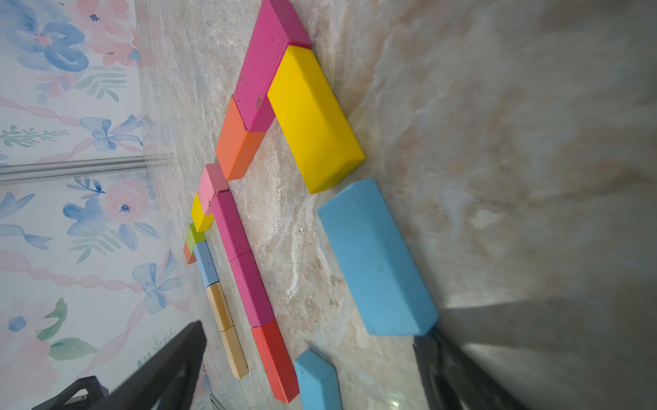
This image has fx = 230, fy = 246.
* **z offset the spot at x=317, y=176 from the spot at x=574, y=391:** 45 millimetres.
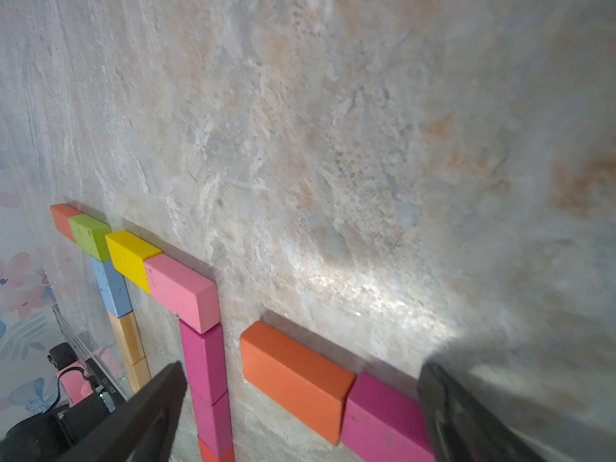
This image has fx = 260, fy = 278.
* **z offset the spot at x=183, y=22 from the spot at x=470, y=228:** 40 millimetres.
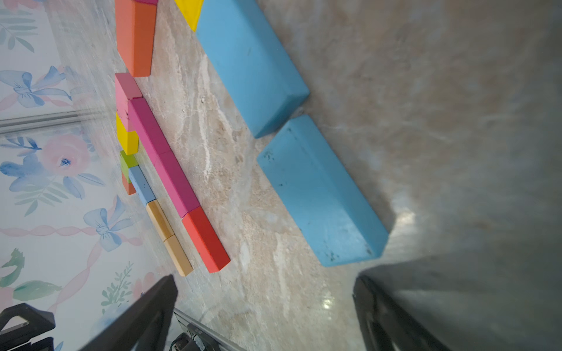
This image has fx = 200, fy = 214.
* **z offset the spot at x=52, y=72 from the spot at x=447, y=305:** 470 millimetres.
